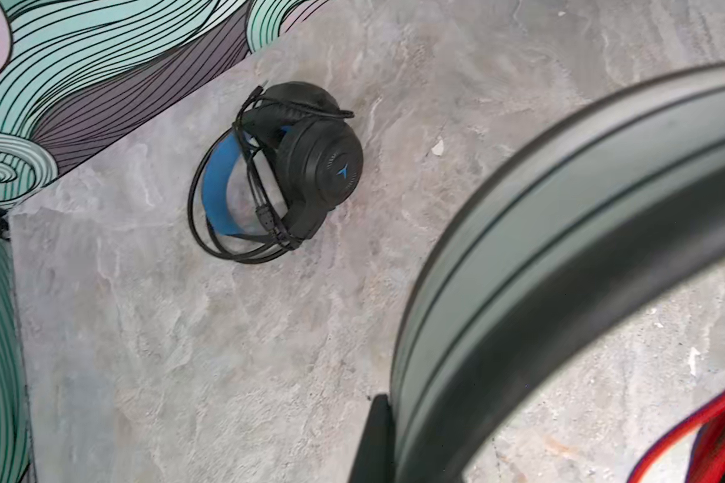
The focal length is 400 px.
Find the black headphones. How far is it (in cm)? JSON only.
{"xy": [291, 126], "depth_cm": 44.0}
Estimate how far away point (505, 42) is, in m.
0.54
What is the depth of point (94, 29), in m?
0.51
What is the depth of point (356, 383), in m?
0.40
